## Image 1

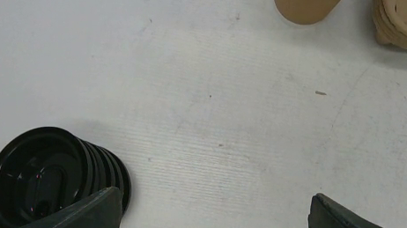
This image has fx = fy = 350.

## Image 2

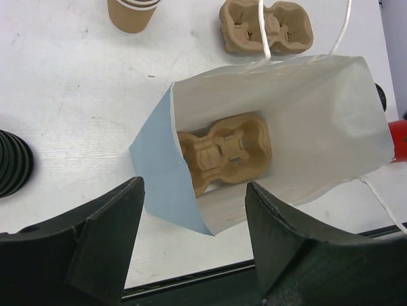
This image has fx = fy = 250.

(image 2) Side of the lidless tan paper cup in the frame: left.
